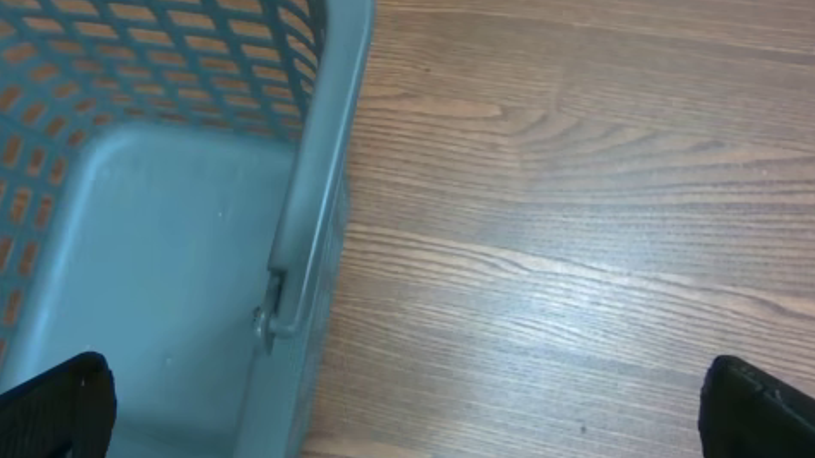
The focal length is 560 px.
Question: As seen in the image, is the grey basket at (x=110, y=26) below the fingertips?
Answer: No.

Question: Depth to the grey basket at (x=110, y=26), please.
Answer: The grey basket lies at roughly 32.1cm from the camera.

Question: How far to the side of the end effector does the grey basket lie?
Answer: The horizontal offset in the image from the tool tip to the grey basket is 16.9cm to the left.

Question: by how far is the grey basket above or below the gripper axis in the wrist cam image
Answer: In the gripper frame, the vertical correction needed to align with the grey basket is 1.6cm up.

